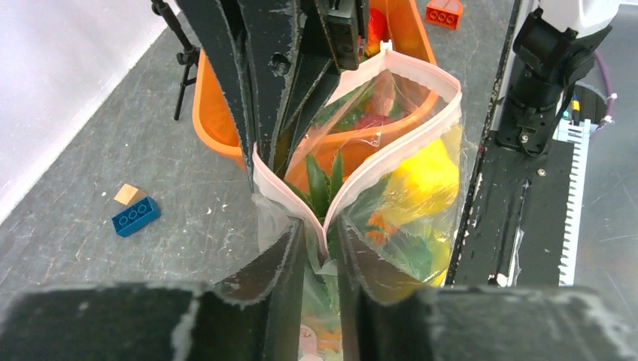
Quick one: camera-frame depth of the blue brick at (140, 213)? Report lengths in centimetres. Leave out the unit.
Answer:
49.2
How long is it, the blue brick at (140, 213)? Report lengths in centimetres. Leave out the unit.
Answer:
7.1
